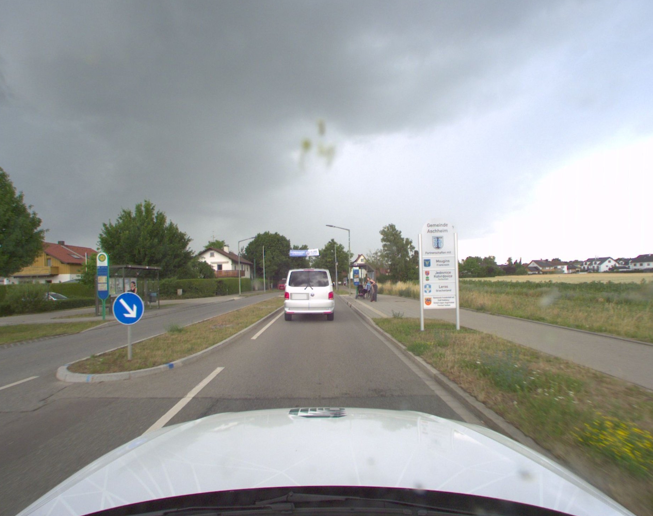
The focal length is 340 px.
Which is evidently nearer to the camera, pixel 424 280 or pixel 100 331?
pixel 424 280

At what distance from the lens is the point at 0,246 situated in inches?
474

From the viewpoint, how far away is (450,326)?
936 cm

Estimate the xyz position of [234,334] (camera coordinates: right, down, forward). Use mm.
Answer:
(-2431, 2013, 8861)

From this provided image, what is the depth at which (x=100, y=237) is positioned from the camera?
2087 centimetres

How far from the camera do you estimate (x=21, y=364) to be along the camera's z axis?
6.38 metres

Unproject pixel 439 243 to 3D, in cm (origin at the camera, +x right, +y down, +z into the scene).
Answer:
(299, -36, 928)

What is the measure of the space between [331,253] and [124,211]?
35.8m

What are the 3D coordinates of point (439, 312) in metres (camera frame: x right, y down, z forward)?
(4.76, 2.30, 14.60)

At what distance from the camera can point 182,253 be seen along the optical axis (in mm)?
23144

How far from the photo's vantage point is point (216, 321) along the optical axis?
12320 millimetres

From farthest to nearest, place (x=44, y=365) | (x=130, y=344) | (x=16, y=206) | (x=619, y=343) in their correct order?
(x=16, y=206), (x=130, y=344), (x=619, y=343), (x=44, y=365)

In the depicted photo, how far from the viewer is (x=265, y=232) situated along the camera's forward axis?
79.1 metres

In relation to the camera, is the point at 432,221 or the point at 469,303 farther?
the point at 469,303

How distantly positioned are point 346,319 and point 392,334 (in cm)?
474

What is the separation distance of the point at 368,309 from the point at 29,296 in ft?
64.8

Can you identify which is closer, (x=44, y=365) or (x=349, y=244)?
(x=44, y=365)

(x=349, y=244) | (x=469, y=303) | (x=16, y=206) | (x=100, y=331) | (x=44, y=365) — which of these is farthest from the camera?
(x=349, y=244)

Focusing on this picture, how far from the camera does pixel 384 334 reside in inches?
354

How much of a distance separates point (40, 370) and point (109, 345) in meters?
2.50

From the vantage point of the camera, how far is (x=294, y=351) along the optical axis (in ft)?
23.8

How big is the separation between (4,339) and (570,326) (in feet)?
58.7

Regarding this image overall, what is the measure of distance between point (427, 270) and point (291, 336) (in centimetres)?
405
